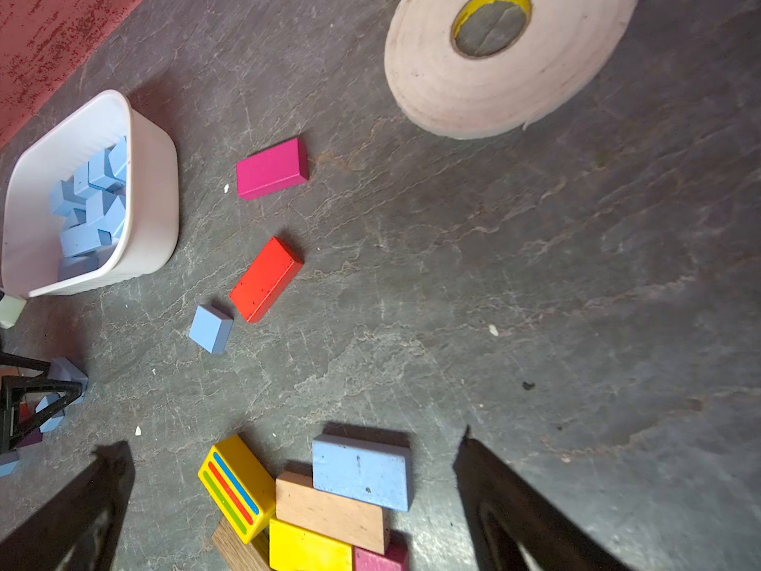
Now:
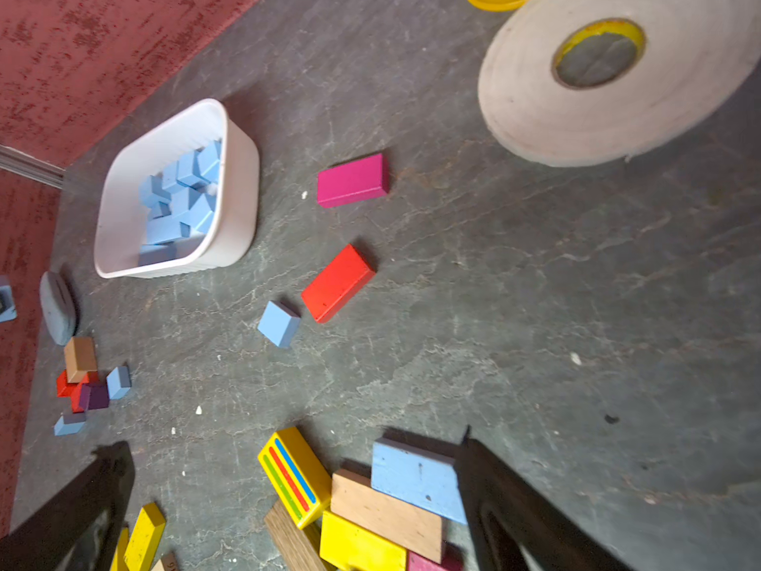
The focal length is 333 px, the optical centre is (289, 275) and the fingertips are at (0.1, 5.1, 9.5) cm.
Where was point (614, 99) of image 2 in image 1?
[508, 67]
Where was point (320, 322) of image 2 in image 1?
[252, 322]
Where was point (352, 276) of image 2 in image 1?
[280, 270]
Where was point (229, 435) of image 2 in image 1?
[171, 453]
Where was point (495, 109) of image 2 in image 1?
[402, 84]
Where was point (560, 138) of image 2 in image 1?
[464, 110]
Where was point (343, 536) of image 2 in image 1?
[291, 542]
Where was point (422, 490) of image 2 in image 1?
[362, 483]
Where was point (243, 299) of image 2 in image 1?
[173, 306]
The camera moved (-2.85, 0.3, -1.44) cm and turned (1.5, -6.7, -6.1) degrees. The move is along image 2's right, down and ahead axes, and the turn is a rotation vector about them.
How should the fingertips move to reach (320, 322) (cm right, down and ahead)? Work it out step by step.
Match in image 1: (252, 322)
Lens distortion: small
Corrected for the turn = (252, 322) rotated by (-1.5, 6.7, 6.1) degrees = (286, 328)
Shift in x = 286 - 320 = -34 px
Pixels from centre = 286 - 289 = -3 px
Depth = (focal length × move right - pixels from centre × move ahead) / shift = (333 × (-2.85) - (-3) × (-1.44)) / (-34) = (-949.05 - 4.32) / (-34) = -953.37 / (-34) = 28.0 cm
Right of the camera ≈ 2.6 cm
Down from the camera ≈ 3.7 cm
From the fingertips = (right, down, depth) - fingertips = (2.6, 3.7, 28.0) - (0.1, 5.1, 9.5) = (2.5, -1.4, 18.5) cm
Between the fingers? no
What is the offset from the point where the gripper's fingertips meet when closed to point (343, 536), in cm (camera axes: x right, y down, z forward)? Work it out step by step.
Match in image 1: (291, 542)
Lens distortion: small
Corrected for the turn = (291, 542) rotated by (-1.5, 6.7, 6.1) degrees = (301, 558)
Shift in x = 301 - 343 = -42 px
Pixels from centre = 301 - 289 = 12 px
Depth = (focal length × move right - pixels from centre × move ahead) / shift = (333 × (-2.85) - 12 × (-1.44)) / (-42) = (-949.05 - (-17.28)) / (-42) = -931.77 / (-42) = 22.2 cm
Right of the camera ≈ 3.6 cm
Down from the camera ≈ 16.3 cm
From the fingertips = (right, down, depth) - fingertips = (3.6, 16.3, 22.2) - (0.1, 5.1, 9.5) = (3.5, 11.2, 12.7) cm
Between the fingers? no
